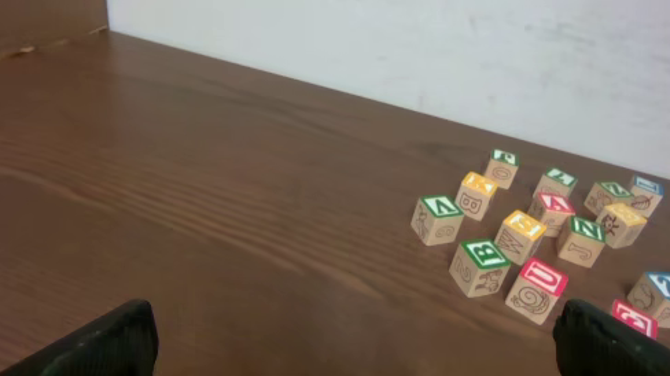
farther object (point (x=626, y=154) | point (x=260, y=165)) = Point (x=626, y=154).
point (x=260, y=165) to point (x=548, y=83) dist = 37.7 cm.
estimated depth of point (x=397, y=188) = 44.8 cm.
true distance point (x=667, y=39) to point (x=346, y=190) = 41.4 cm.
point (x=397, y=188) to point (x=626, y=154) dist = 34.5 cm.
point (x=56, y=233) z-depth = 33.0 cm.
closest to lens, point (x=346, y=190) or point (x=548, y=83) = Point (x=346, y=190).
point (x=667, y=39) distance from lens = 48.7 cm.
